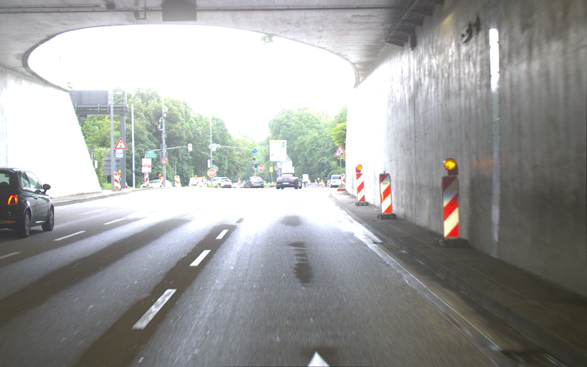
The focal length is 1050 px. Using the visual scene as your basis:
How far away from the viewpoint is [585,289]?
35.1 ft

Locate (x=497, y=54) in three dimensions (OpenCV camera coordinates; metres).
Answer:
(3.05, -1.84, 15.53)

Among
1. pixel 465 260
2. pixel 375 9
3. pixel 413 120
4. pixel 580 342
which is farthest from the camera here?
pixel 413 120

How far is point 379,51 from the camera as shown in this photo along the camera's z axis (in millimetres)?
34046

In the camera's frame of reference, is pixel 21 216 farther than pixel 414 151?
No

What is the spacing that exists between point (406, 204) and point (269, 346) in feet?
67.9

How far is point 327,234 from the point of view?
22506mm

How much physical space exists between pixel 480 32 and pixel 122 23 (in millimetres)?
11963

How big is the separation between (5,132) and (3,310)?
84.0ft

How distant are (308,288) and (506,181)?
12.9 feet

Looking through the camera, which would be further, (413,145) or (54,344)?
(413,145)

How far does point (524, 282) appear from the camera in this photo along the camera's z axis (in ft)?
38.8

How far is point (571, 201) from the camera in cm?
1153

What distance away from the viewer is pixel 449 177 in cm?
2071

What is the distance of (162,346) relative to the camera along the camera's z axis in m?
8.73

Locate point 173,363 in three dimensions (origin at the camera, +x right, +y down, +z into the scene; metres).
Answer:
(-0.90, 1.40, 8.03)

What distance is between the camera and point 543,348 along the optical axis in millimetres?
8640

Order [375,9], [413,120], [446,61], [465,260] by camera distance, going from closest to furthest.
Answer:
[465,260] → [446,61] → [375,9] → [413,120]

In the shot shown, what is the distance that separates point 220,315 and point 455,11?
10534 millimetres

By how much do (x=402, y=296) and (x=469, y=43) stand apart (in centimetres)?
719

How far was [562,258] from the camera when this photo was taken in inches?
461

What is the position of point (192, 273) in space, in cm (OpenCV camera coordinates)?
(-137, 129, 1443)

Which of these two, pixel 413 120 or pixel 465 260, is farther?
pixel 413 120
